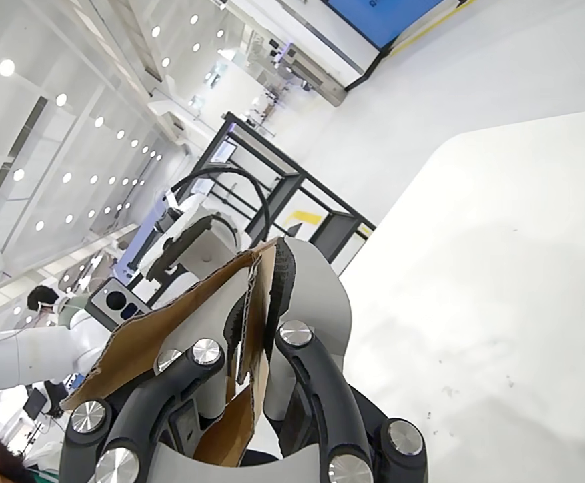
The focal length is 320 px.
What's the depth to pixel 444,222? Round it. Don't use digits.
fifty-six centimetres
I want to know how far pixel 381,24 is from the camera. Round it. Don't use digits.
three hundred seventy-five centimetres
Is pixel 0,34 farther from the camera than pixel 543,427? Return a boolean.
true
